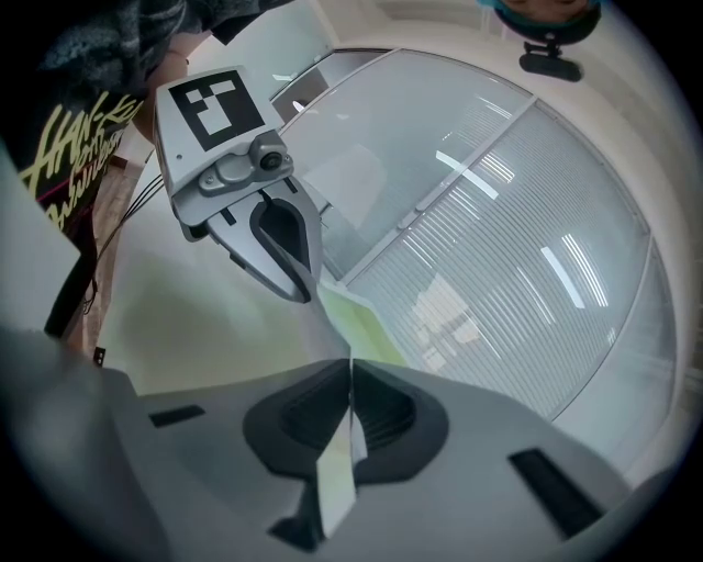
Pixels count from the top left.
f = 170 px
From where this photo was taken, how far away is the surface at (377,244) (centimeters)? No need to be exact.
Maybe 56 centimeters.
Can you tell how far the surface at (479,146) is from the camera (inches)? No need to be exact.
The camera is 17 inches from the surface at (479,146).
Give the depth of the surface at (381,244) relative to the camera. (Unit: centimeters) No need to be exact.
Depth: 55 centimeters.
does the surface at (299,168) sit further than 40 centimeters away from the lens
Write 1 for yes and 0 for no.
1
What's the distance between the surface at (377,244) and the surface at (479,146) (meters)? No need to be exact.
Around 0.57 meters, point to point.
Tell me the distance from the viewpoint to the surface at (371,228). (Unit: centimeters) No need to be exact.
Roughly 59 centimeters from the viewpoint.
